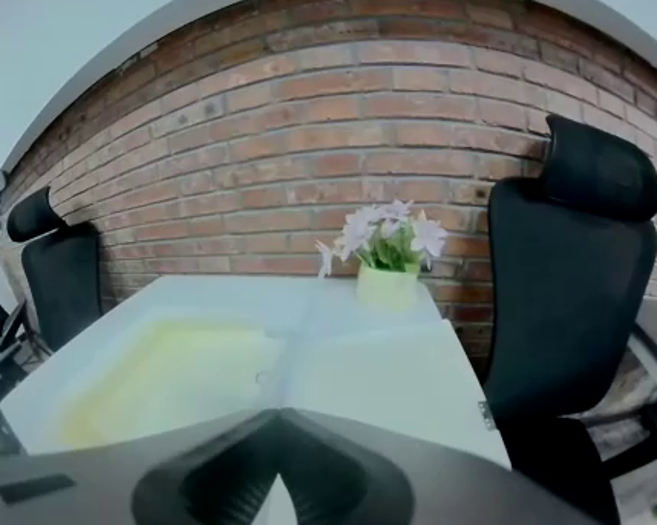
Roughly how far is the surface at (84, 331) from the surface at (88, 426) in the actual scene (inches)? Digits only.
13.6

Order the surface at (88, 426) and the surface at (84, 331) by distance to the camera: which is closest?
surface at (88, 426)

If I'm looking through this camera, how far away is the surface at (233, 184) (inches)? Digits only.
21.3

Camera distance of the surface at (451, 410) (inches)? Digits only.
9.7

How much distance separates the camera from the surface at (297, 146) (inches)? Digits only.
19.7

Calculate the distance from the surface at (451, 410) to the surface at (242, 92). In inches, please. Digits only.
27.8

